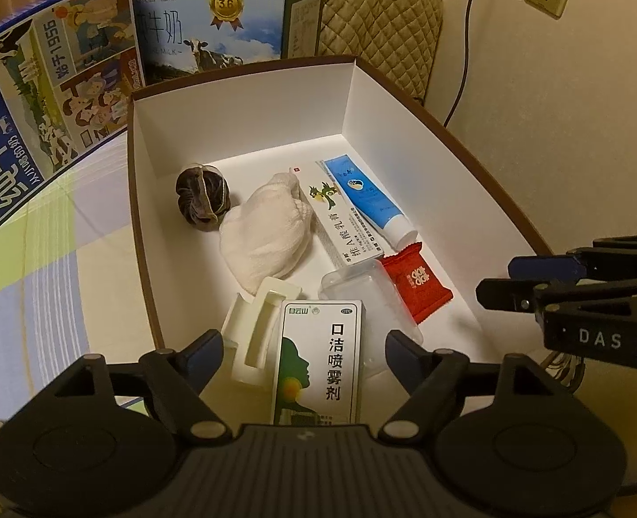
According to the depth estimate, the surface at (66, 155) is 32.0 cm from the camera.
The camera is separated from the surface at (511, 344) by 25.0 cm.
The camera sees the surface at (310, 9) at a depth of 32.5 cm.
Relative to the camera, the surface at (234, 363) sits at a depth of 22.0 cm.
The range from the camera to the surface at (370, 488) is 4.6 cm.
